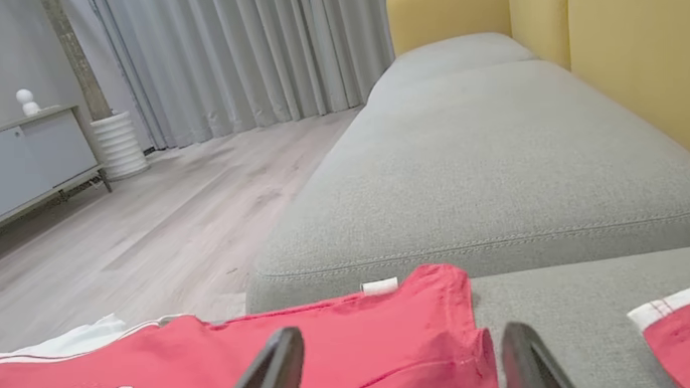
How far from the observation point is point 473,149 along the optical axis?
26.55 inches

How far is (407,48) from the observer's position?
108.16 inches

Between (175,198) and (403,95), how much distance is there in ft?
5.18

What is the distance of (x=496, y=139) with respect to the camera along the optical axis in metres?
0.69

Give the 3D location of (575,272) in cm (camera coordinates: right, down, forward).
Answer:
(16.5, 5.4, 33.8)

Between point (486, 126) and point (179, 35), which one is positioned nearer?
point (486, 126)

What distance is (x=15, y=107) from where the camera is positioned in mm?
2974

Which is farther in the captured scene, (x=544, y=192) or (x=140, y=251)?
(x=140, y=251)

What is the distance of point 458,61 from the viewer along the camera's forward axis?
5.686 ft

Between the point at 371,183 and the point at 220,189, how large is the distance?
189.1 cm

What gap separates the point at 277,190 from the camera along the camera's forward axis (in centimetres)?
217.6

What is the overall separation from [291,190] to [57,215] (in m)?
1.49

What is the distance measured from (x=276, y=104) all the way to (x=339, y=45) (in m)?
0.61

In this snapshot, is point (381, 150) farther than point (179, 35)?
No

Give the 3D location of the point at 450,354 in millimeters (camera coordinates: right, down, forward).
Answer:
(47, 72, 214)

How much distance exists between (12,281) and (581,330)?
218.3 cm

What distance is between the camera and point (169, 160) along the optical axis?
3584 millimetres

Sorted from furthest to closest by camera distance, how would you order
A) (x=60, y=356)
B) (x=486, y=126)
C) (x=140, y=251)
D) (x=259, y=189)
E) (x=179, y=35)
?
(x=179, y=35) > (x=259, y=189) > (x=140, y=251) > (x=486, y=126) > (x=60, y=356)

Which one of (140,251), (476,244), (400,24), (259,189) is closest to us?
(476,244)

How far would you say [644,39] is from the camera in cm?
80.3

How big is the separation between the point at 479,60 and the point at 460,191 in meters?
1.17

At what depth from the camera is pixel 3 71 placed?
9.726ft

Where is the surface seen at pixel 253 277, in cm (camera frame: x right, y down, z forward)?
(-10.7, 9.8, 58.8)
